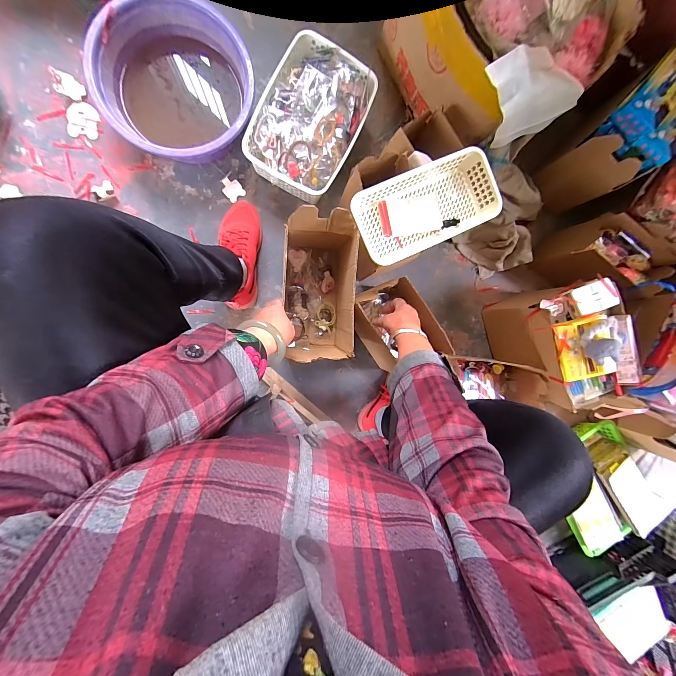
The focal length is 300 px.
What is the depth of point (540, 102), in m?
0.481
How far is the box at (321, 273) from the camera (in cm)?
60.8
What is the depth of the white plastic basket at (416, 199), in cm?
54.1
